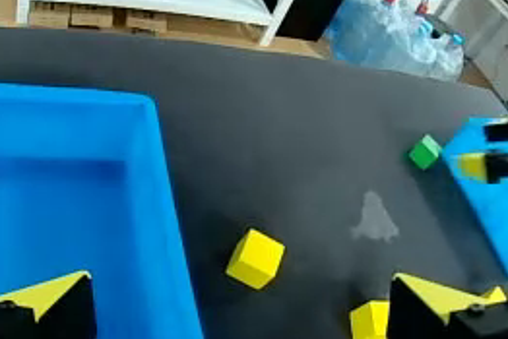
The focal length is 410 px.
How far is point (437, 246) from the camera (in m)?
0.414
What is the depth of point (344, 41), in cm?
200.1
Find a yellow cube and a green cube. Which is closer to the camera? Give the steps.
Yellow cube: pixel (253, 266), depth ≈ 28.4 cm
Green cube: pixel (425, 152), depth ≈ 48.8 cm
Depths: 28.4 < 48.8
Closer: yellow cube
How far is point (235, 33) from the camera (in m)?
1.878
